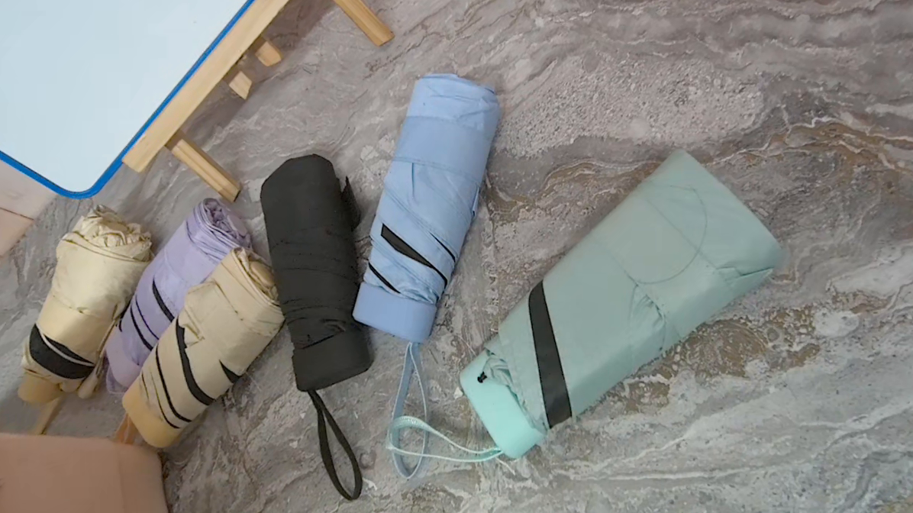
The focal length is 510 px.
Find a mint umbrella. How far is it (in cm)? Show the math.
Position in the image: (624, 298)
Edge pixels: (488, 431), (738, 198)
Apparent size = √((738 − 488)² + (431 − 198)²) = 342 px
Actual size ≈ 16.3 cm
Depth = focal length × actual size / apparent size = 510 × 16.3 / 342 = 24.3 cm
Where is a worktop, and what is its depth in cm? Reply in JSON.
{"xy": [863, 451], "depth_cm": 22.4}
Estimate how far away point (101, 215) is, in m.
0.458
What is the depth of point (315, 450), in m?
0.351
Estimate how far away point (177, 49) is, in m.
0.361
